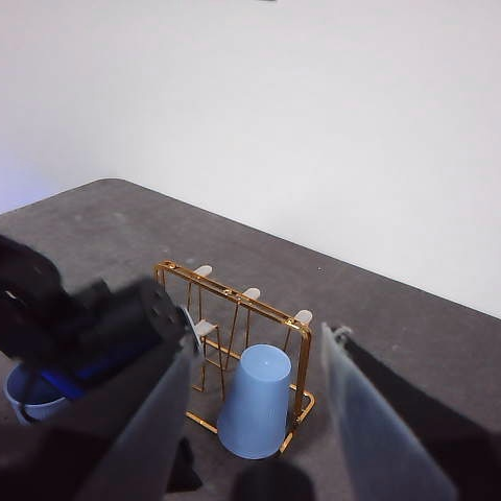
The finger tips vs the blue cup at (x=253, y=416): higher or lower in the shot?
higher
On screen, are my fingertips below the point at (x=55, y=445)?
no
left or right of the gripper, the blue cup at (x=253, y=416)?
left
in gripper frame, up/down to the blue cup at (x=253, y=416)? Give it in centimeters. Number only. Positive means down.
28
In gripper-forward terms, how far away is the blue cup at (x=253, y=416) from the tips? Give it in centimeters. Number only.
29
